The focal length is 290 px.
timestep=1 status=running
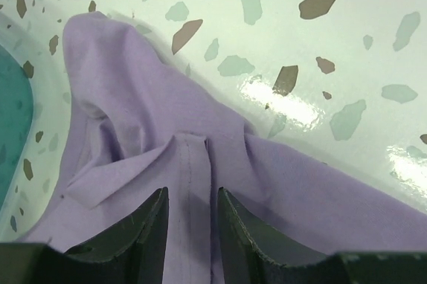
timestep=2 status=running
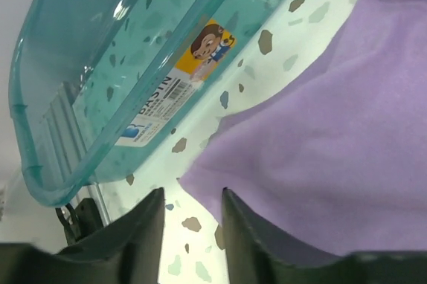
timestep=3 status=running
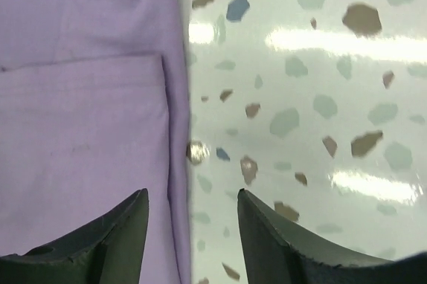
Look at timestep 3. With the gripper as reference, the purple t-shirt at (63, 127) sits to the left.
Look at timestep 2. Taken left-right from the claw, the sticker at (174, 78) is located 1.4 cm left.
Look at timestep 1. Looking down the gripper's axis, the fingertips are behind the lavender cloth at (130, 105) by 5.6 cm.
